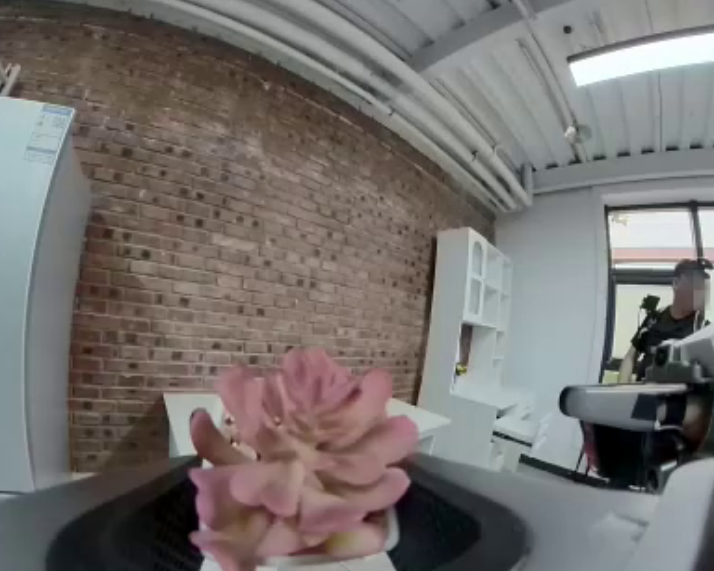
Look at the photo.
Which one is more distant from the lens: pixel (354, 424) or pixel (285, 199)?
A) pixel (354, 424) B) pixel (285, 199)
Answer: B) pixel (285, 199)
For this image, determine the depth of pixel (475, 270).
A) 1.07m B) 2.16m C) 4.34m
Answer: B) 2.16m
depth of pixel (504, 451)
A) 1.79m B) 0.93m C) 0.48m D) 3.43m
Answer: A) 1.79m
